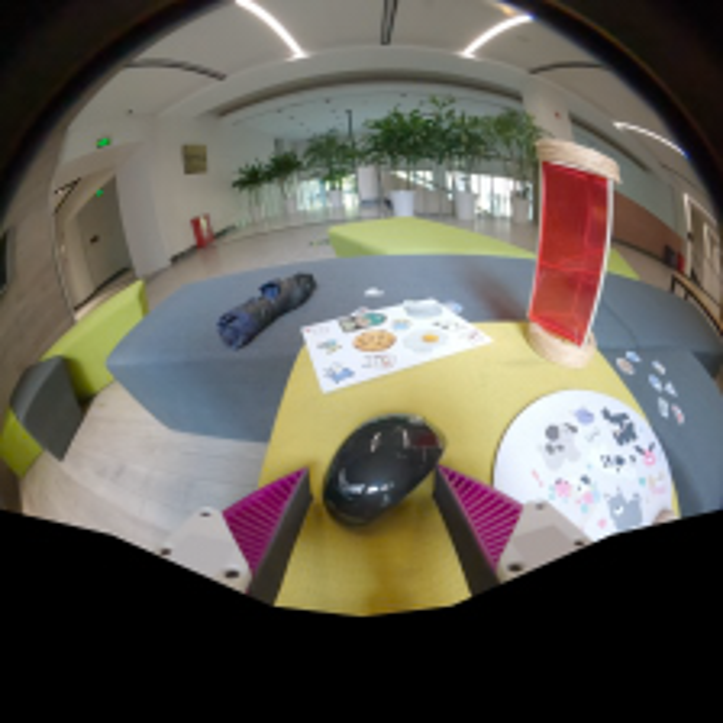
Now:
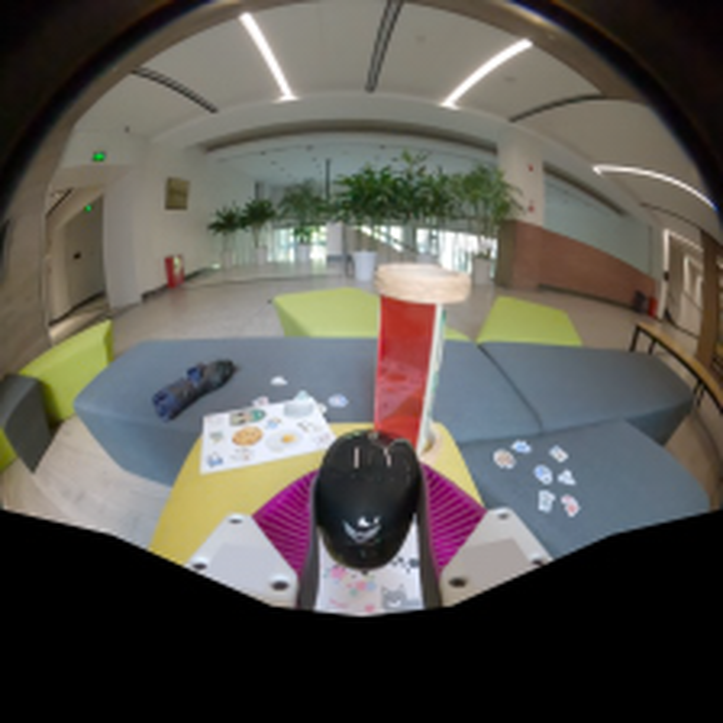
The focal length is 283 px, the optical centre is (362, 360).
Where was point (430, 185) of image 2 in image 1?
[462, 127]
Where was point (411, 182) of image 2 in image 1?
[442, 124]
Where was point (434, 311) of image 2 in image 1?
[606, 185]
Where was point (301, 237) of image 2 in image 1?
[332, 183]
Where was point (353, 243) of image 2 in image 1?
[388, 185]
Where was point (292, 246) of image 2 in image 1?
[320, 196]
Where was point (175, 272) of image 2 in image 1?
[203, 232]
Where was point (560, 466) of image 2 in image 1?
[663, 378]
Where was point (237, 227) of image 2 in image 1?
[262, 181]
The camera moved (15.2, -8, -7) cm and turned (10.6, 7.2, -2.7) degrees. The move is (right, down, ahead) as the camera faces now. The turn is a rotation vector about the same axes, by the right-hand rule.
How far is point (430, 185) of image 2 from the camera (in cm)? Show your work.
Match in image 1: (462, 127)
Lens distortion: too large to triangulate
Estimated depth ≈ 336.2 cm
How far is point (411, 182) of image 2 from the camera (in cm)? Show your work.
Match in image 1: (442, 124)
Lens distortion: too large to triangulate
Estimated depth ≈ 338.1 cm
